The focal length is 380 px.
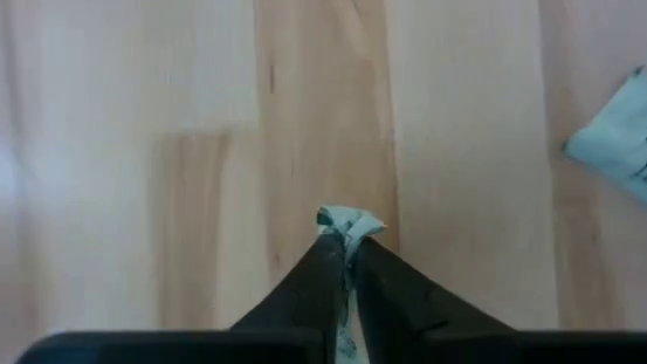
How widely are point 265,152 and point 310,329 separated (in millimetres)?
77

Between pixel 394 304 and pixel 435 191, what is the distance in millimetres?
56

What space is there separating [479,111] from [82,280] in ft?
0.49

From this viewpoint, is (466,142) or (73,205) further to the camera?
(73,205)

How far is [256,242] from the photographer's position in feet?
0.41

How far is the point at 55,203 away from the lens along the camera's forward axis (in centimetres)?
13.9

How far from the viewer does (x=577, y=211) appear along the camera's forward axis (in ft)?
0.36

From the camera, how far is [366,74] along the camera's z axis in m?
0.12

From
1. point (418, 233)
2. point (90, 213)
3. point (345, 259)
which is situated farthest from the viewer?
point (90, 213)

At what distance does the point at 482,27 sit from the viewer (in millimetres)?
113

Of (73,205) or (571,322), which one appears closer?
(571,322)

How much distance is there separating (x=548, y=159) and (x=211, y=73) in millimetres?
109

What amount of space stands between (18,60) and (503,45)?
174 mm

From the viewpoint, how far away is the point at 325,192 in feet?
0.40

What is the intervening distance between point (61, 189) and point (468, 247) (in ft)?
0.48

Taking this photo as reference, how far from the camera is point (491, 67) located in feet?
0.37

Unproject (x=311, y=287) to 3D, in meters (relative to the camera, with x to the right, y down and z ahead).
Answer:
(-0.002, 0.020, 0.072)

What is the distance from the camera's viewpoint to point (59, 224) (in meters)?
0.14

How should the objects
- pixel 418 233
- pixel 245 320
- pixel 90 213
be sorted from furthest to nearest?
pixel 90 213, pixel 418 233, pixel 245 320

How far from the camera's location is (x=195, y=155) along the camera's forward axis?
5.09 inches

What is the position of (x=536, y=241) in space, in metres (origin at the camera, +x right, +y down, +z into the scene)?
(0.061, 0.017, 0.111)

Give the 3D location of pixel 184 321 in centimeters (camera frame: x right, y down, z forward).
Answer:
(-4.9, 4.9, 13.0)

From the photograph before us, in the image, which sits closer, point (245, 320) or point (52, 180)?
point (245, 320)
